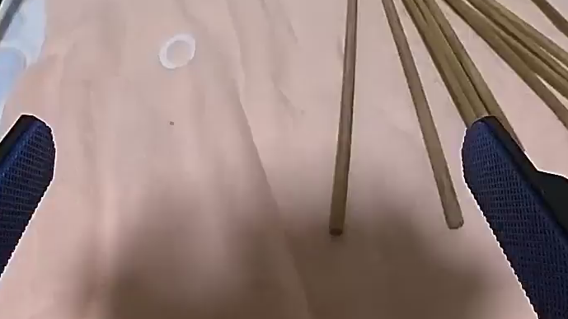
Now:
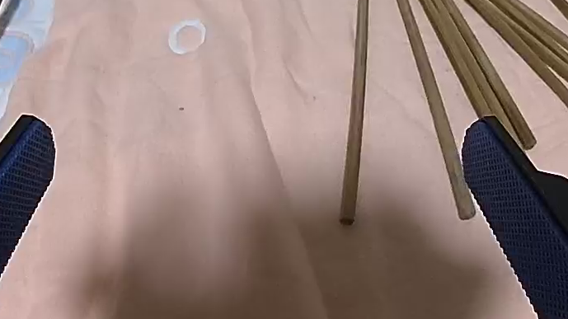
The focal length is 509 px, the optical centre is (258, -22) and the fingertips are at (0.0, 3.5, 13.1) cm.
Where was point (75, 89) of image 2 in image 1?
[68, 104]
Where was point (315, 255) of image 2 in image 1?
[303, 267]
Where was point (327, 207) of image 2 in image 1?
[316, 219]
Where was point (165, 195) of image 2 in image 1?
[156, 207]
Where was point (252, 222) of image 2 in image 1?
[242, 234]
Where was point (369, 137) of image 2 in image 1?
[358, 150]
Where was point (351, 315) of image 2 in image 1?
out of view
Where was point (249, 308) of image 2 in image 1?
[239, 318]
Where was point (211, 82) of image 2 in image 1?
[201, 96]
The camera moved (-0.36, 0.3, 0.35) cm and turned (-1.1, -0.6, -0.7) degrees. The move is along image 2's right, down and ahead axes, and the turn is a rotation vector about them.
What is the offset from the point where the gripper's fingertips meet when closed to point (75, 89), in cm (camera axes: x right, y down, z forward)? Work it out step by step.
In image 1: (68, 104)
Lens distortion: too large to triangulate
Depth ~ 27.7 cm
Right of the camera ~ -10.6 cm
Down from the camera ~ 6.4 cm
Offset = (right, down, depth) - fingertips = (-10.6, 6.4, 27.7) - (0.0, 3.5, 13.1) = (-10.6, 2.9, 14.6) cm
Is that point where the fingertips would close? no
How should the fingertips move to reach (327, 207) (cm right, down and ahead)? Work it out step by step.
In image 1: (316, 219)
Lens distortion: too large to triangulate
Depth ~ 21.6 cm
Right of the camera ~ 3.2 cm
Down from the camera ~ 10.5 cm
Offset = (right, down, depth) - fingertips = (3.2, 10.5, 21.6) - (0.0, 3.5, 13.1) = (3.2, 7.0, 8.5) cm
Is that point where the fingertips would close? no
